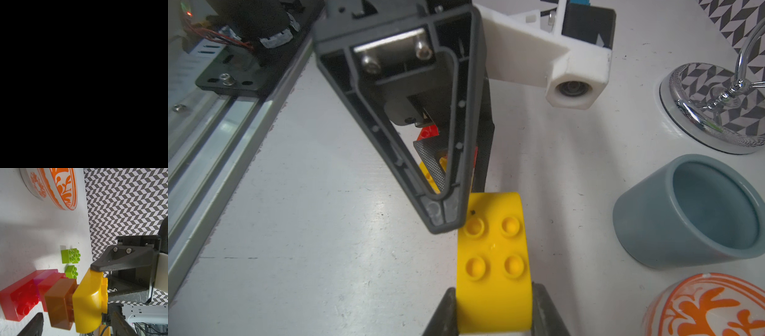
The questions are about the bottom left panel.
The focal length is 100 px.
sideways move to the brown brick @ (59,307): 1.2 centimeters to the left
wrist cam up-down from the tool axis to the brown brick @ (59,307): 1.7 centimeters up
